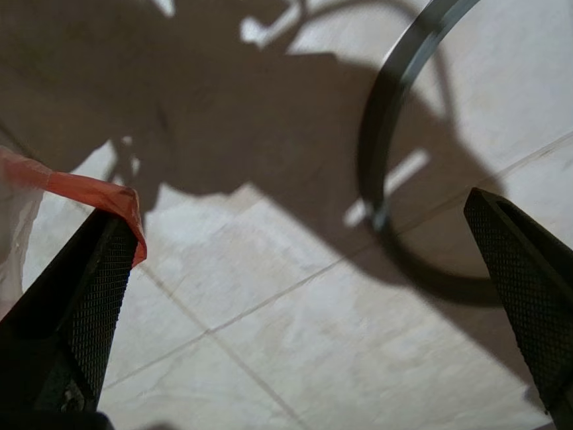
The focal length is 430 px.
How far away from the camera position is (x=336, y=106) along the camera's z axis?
0.25m

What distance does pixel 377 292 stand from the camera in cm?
33.8

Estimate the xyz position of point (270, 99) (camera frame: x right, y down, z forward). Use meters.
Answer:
(-0.010, -0.066, 0.245)

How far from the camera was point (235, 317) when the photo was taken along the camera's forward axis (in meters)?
0.33

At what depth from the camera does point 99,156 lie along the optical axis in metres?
0.24

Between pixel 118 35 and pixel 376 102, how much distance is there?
147mm

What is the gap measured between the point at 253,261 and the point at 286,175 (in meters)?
0.07

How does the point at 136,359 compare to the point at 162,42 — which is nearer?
the point at 162,42

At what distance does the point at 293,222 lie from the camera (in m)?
0.29

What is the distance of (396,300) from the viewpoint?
34.6 cm

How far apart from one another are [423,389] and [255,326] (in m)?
0.20

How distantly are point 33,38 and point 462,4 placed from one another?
0.23 metres

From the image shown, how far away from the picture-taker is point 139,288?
297 millimetres

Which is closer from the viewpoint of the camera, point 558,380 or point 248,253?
point 558,380

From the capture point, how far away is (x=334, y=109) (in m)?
0.26

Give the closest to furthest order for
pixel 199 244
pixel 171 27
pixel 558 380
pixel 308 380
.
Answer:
pixel 558 380, pixel 171 27, pixel 199 244, pixel 308 380

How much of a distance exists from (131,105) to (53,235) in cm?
10.1

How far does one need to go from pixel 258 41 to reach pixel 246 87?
2.5 cm

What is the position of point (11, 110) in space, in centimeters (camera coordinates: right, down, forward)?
(-14.8, -5.6, 22.4)

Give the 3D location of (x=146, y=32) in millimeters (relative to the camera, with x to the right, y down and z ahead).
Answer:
(-72, -93, 216)

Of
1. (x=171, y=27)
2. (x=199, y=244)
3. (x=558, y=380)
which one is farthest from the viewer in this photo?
(x=199, y=244)

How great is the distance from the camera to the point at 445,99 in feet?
0.86

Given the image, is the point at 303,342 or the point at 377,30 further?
the point at 303,342
